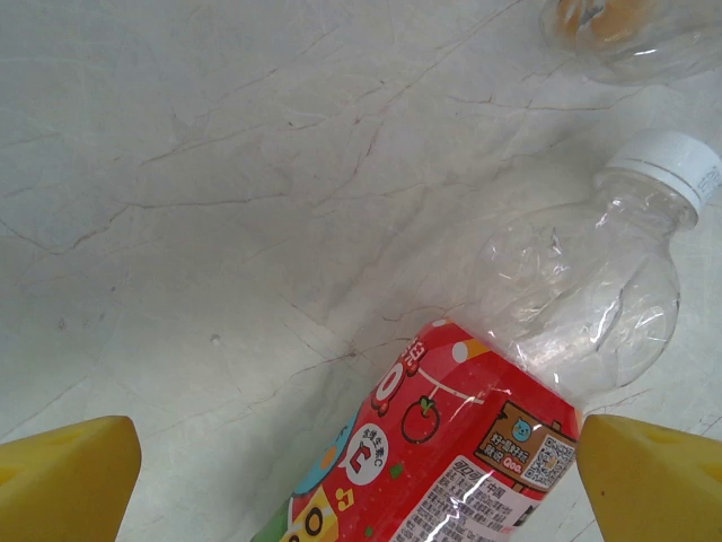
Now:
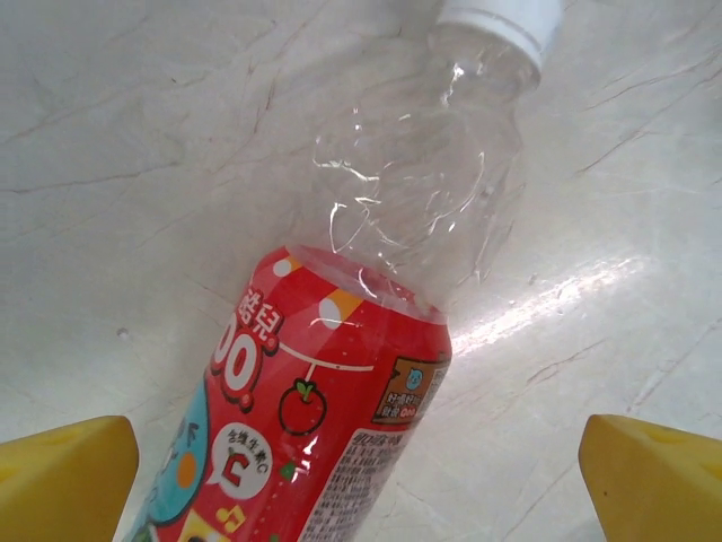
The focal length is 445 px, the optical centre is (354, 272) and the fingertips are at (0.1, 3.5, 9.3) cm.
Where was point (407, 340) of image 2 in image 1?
[520, 391]
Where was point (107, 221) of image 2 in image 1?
[216, 239]
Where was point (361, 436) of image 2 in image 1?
[462, 464]
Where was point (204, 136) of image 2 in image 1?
[310, 173]
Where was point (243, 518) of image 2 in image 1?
[352, 501]
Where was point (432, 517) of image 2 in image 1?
out of view
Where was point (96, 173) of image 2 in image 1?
[212, 197]
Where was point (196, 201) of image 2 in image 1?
[296, 229]
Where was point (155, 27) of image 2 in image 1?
[280, 79]
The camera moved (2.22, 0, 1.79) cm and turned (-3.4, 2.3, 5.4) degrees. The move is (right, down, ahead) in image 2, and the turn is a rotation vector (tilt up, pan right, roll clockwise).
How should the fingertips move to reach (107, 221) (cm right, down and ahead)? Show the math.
Match in image 1: (216, 239)
Lens distortion: small
With the camera's turn undone = (216, 239) rotated by (3.4, -2.3, -5.4) degrees = (192, 226)
Parallax in x = 192 - 107 = 85 px
Pixels from centre = 192 - 354 = -162 px
Depth = (focal length * move right - pixels from centre * move ahead) / parallax = (445 * 2.22 - (-162) * 1.79) / 85 = (987.9 - (-289.98)) / 85 = 1277.88 / 85 = 15.0 cm
Right of the camera = (x - centre x) * depth / focal length = (107 - 354) * 15.0 / 445 = -8.3 cm
Down from the camera = (y - centre y) * depth / focal length = (221 - 272) * 15.0 / 445 = -1.7 cm
From the fingertips = (right, down, depth) - fingertips = (-8.3, -1.7, 15.0) - (0.1, 3.5, 9.3) = (-8.4, -5.2, 5.7) cm
Would closing now pinch that exact spot? no
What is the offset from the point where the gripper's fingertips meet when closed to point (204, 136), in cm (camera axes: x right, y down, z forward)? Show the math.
Match in image 1: (310, 173)
Lens distortion: small
With the camera's turn undone = (310, 173) rotated by (3.4, -2.3, -5.4) degrees = (281, 150)
Parallax in x = 281 - 204 = 77 px
Pixels from centre = 281 - 354 = -73 px
Depth = (focal length * move right - pixels from centre * move ahead) / parallax = (445 * 2.22 - (-73) * 1.79) / 77 = (987.9 - (-130.67)) / 77 = 1118.57 / 77 = 14.5 cm
Right of the camera = (x - centre x) * depth / focal length = (204 - 354) * 14.5 / 445 = -4.9 cm
Down from the camera = (y - centre y) * depth / focal length = (136 - 272) * 14.5 / 445 = -4.4 cm
From the fingertips = (right, down, depth) - fingertips = (-4.9, -4.4, 14.5) - (0.1, 3.5, 9.3) = (-5.0, -7.9, 5.2) cm
Would closing now pinch that exact spot? no
